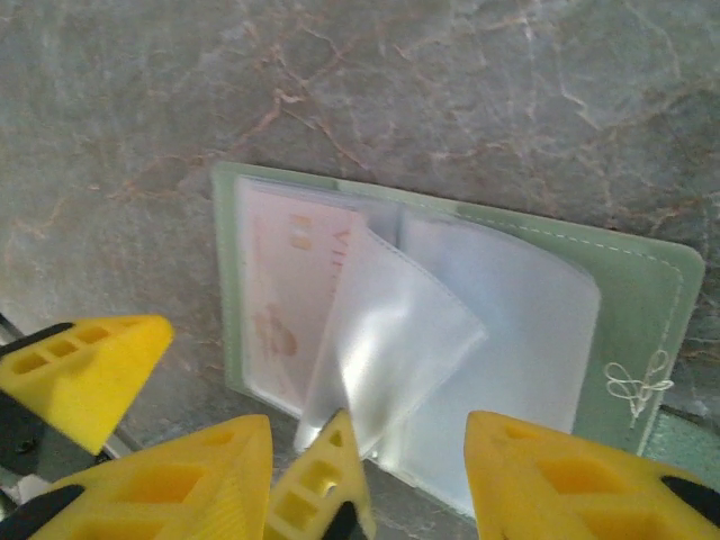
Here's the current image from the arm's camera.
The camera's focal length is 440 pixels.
The Euclidean distance from the spot at (180, 335) to the card holder at pixel (653, 293) measures 21.9 cm.
Looking at the card holder at pixel (653, 293) and the spot at (375, 254), the one further back is the spot at (375, 254).
The photo places the spot at (38, 500) at a depth of 6.1 cm.
Seen from the camera, the spot at (635, 154) lies at a depth of 9.8 cm.
